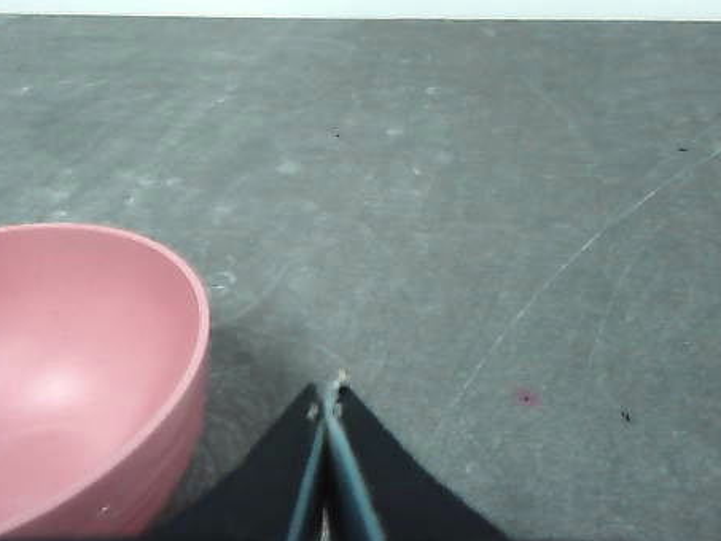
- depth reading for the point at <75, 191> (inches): 17.9
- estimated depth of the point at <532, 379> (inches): 12.0
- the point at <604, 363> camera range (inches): 12.3
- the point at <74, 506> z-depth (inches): 6.5
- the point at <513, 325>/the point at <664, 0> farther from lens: point at <664, 0>
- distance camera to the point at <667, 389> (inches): 11.8
